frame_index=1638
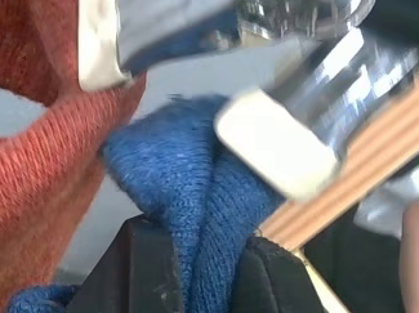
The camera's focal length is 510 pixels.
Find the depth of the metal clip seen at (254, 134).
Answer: 8.6 centimetres.
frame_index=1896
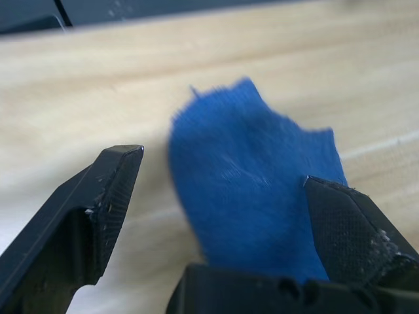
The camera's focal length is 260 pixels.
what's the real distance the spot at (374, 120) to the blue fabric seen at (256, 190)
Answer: 8.7 centimetres.
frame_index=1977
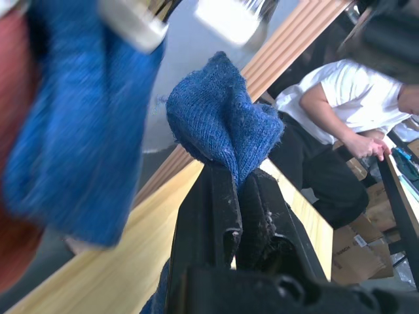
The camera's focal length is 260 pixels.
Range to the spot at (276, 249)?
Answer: 6.2 centimetres.
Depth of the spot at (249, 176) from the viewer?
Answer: 8.0 centimetres.
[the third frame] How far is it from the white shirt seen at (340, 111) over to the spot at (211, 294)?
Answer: 105.1 centimetres.
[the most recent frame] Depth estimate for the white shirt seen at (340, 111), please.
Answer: 95.1 centimetres.
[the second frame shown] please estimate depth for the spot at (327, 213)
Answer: 8.7 centimetres.
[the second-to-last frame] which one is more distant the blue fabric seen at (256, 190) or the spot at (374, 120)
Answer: The spot at (374, 120).
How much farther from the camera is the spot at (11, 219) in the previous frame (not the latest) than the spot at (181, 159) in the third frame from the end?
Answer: 2.9 centimetres.
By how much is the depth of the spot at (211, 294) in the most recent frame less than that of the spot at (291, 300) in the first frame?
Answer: 2.7 centimetres.
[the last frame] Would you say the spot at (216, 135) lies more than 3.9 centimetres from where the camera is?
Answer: Yes.
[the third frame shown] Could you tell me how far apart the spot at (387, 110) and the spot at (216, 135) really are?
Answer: 107.5 centimetres.
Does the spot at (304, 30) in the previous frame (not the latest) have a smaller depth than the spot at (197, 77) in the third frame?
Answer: No.
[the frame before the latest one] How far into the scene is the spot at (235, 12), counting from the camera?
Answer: 15.4 centimetres.
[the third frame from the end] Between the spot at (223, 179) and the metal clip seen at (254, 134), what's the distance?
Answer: 0.9 centimetres.
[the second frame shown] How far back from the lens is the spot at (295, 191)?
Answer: 11.2 centimetres.
